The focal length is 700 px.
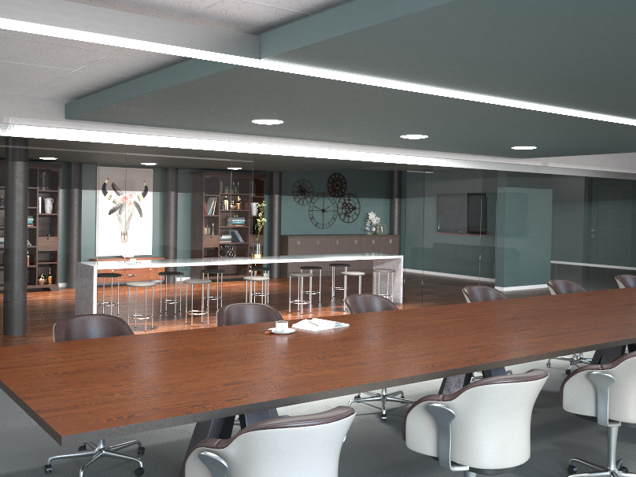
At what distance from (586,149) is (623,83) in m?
4.06

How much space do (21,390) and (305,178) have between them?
11.9 m

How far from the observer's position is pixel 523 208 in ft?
29.9

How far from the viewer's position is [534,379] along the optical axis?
2.63 meters

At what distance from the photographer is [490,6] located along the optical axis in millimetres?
2278

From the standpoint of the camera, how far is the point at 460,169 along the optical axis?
837 centimetres

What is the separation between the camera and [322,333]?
3695mm

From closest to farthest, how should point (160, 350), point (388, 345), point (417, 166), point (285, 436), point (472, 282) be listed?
point (285, 436)
point (160, 350)
point (388, 345)
point (417, 166)
point (472, 282)

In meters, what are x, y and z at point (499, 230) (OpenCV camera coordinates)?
(2.28, -0.11, 8.85)

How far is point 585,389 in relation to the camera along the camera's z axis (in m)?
3.39

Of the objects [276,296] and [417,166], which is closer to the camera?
[417,166]

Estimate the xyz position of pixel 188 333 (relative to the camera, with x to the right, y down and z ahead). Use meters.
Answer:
(-0.67, 0.49, 3.60)

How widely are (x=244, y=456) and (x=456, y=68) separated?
2069mm

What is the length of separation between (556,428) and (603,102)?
205cm

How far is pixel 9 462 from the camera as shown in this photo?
12.0ft

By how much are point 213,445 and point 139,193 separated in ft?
13.6

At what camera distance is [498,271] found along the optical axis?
8877mm

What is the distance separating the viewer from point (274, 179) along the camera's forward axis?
532 inches

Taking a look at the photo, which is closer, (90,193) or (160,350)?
(160,350)

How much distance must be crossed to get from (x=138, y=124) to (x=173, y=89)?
1899mm

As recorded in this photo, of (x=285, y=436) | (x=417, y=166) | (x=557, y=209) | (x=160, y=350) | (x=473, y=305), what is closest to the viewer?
(x=285, y=436)

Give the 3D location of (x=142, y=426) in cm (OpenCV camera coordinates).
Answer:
(-53, 57, 211)

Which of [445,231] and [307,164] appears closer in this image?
[445,231]
